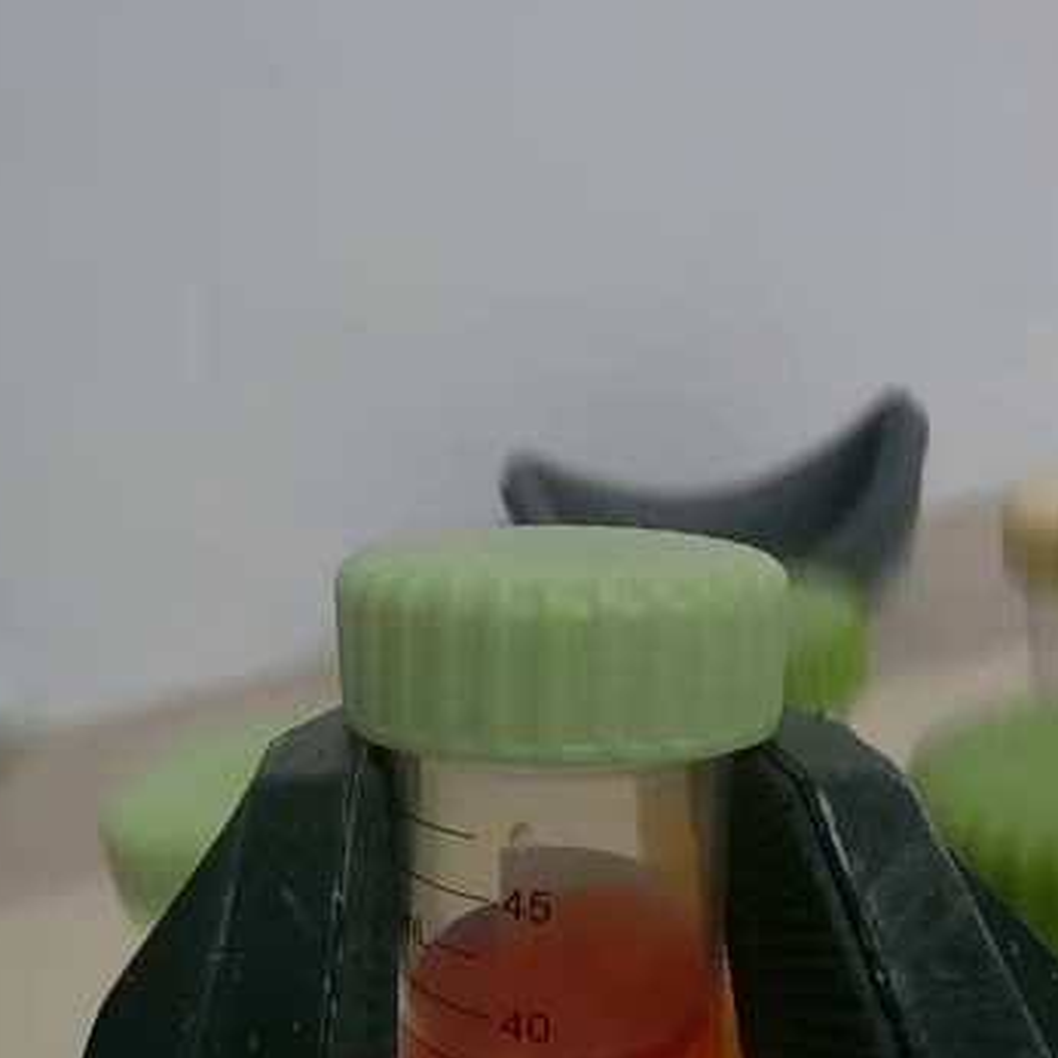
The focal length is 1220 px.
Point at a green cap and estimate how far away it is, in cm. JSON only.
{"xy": [539, 643], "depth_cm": 7.5}
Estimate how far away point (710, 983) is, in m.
0.089
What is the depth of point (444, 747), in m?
0.079
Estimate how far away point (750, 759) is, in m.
0.082
